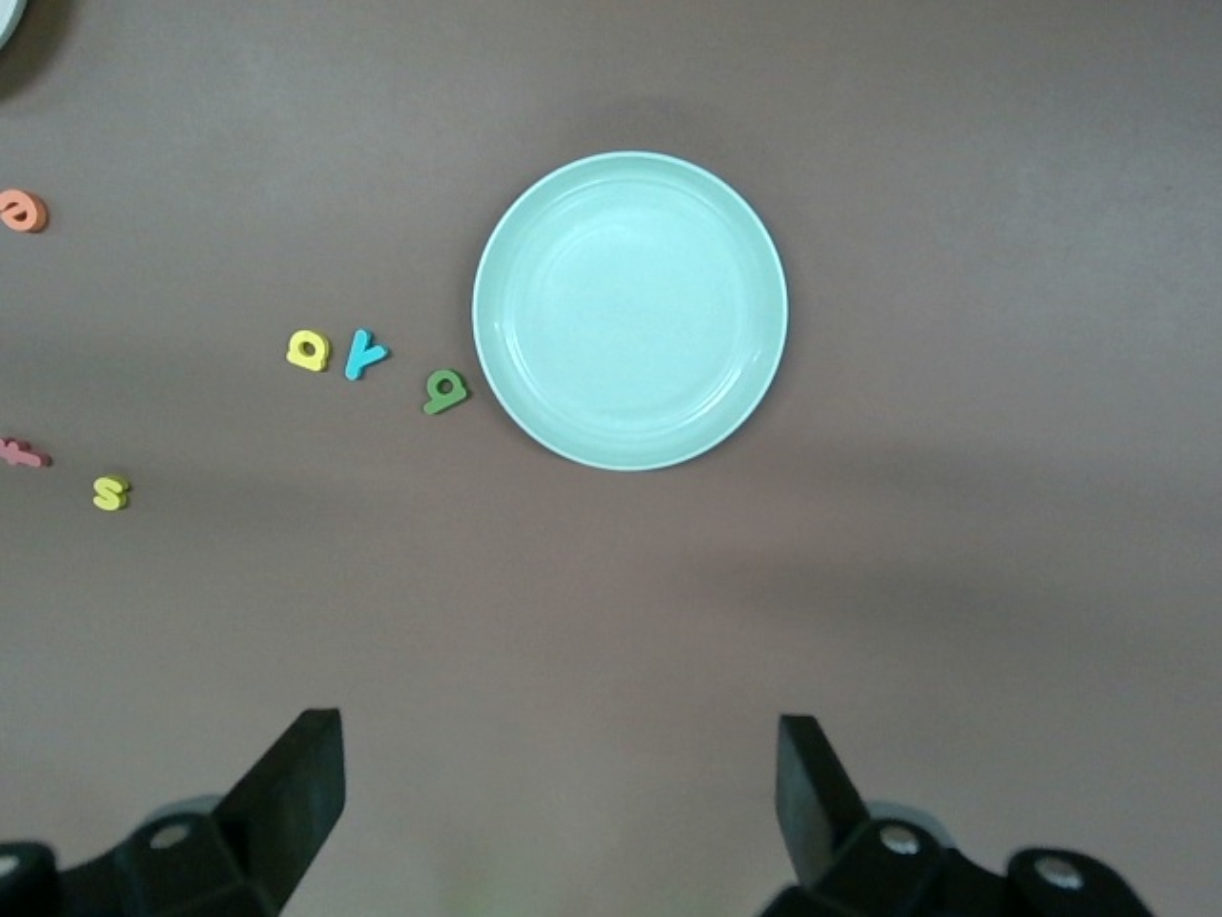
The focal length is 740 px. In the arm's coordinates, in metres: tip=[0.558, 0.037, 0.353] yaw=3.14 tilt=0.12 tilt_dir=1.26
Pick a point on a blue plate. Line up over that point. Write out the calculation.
Blue plate: at (631, 281)
Spot straight below the gripper: (613, 430)
Gap right in the image ≈ 0.013 m
Gap up in the image ≈ 0.098 m
Image right, in the arm's axes = (cos(yaw), sin(yaw)) = (cos(3.14), sin(3.14)) = (-1.000, 0.002)
Image up, in the arm's axes = (-sin(yaw), cos(yaw)) = (-0.002, -1.000)
Move = gap right × image right + gap up × image up = 0.013 × (-1.000, 0.002) + 0.098 × (-0.002, -1.000) = (-0.013, -0.098) m
Goal = tip + move = (0.558, 0.037) + (-0.013, -0.098) = (0.545, -0.061) m
Length of the move = √((-0.013)² + (-0.098)²) = 0.099 m
Already lined up (within 0.02 m)? 0.099 ≥ 0.02, so no
